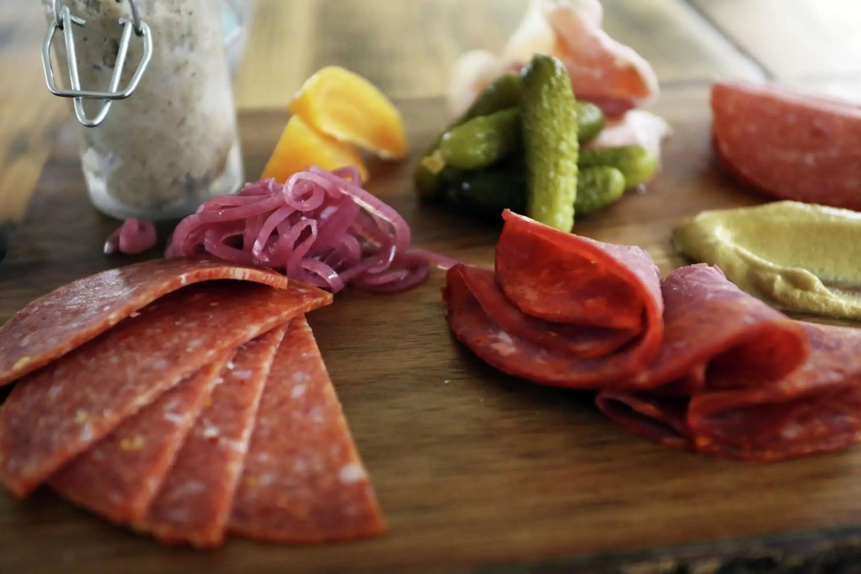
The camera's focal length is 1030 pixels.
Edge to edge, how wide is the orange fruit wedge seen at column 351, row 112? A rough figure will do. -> approx. 0.02 meters
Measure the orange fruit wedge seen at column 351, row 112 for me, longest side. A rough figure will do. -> approx. 0.04 meters
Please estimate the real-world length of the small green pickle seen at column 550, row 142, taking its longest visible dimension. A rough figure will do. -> approx. 0.05 meters
